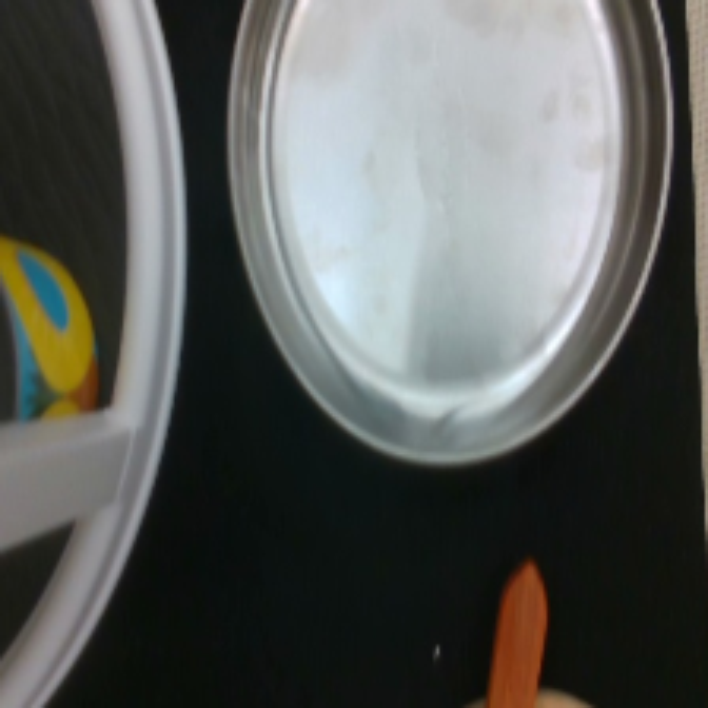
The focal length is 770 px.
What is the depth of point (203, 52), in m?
0.311
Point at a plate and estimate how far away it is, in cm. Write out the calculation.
Pixel: (453, 213)
Opposite edges: (238, 233), (659, 233)
Size in the image = 659 - 238 = 421 px
Real size ≈ 15.8 cm
Distance from the camera = focal length * real size / size in the image = 770 * 15.8 / 421 = 28.9 cm
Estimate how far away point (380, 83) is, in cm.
30.3
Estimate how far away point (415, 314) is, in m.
0.301
